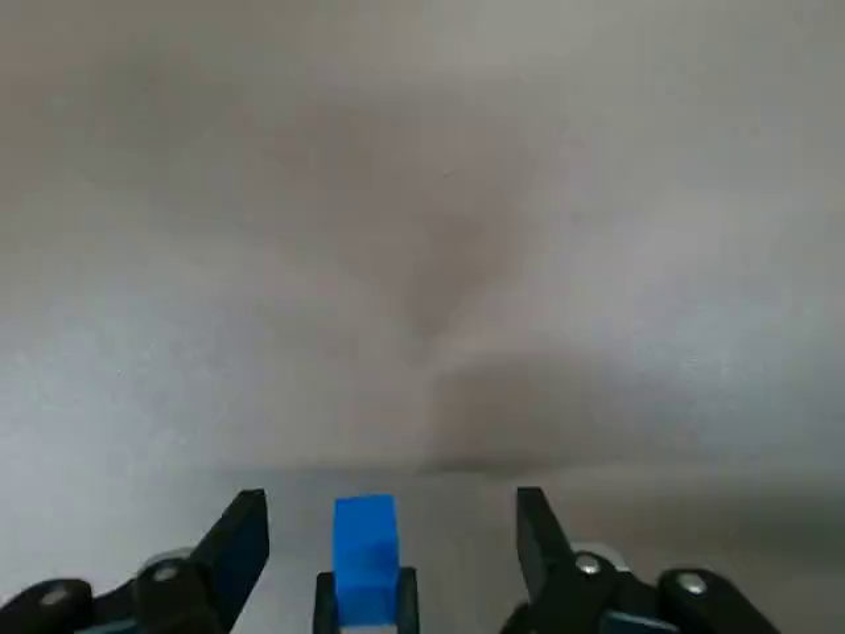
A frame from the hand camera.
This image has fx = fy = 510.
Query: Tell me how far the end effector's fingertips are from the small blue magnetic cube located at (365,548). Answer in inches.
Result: 0.7 inches
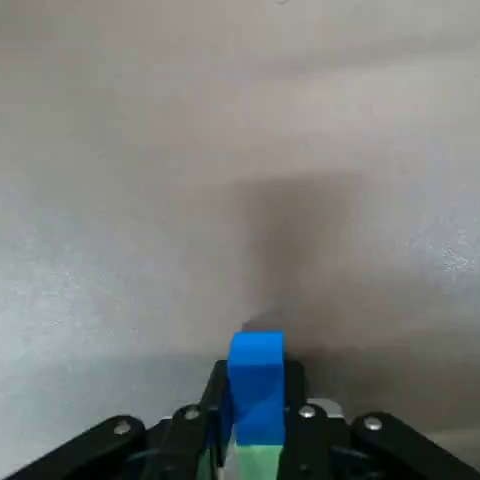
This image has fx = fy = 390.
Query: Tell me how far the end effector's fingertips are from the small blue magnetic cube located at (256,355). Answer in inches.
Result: 1.1 inches
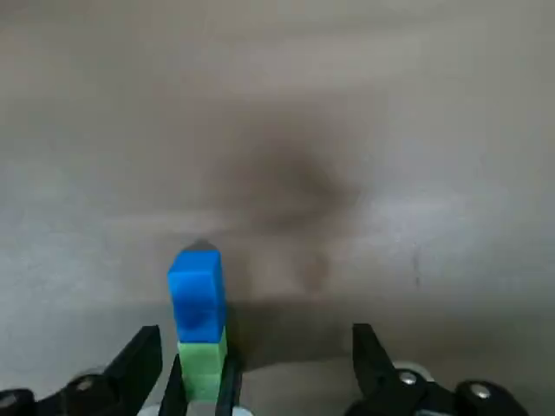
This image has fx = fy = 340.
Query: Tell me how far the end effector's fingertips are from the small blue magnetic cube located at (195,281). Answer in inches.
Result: 1.6 inches
